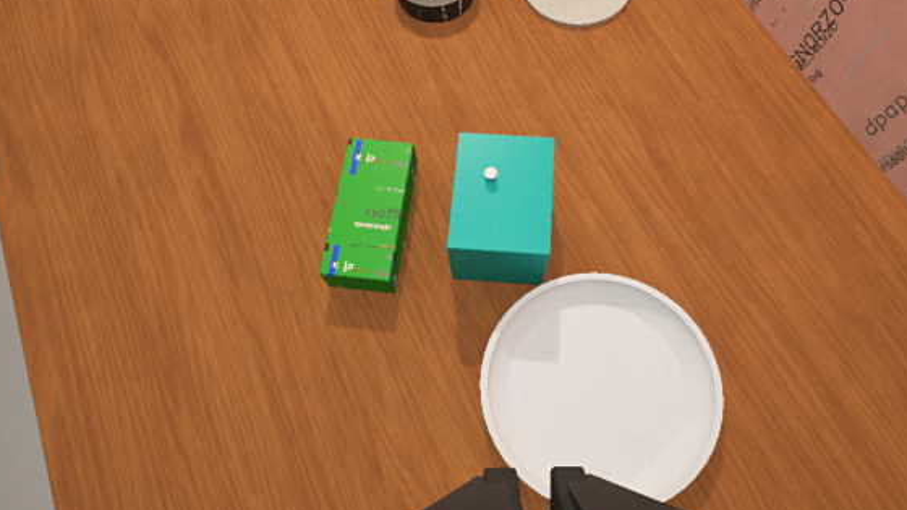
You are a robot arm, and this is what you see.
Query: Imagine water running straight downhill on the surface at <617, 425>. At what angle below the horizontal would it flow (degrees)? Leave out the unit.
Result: 0
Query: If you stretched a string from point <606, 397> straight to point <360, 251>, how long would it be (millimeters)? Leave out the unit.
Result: 185
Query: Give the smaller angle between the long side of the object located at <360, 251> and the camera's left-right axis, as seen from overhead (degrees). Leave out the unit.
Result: 83
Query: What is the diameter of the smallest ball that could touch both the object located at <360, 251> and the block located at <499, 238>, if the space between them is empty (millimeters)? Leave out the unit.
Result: 35
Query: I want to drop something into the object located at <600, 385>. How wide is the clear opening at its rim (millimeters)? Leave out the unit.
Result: 140
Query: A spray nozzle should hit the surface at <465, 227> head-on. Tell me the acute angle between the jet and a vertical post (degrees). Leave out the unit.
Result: 0
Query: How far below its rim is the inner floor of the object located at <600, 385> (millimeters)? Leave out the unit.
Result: 13
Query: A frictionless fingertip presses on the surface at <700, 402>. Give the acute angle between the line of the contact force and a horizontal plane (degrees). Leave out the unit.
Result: 51
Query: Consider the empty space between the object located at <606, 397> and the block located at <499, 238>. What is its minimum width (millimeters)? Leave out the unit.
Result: 5
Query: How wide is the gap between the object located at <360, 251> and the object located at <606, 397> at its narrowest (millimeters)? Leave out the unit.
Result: 74
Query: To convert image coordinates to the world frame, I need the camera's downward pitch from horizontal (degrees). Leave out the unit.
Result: 67
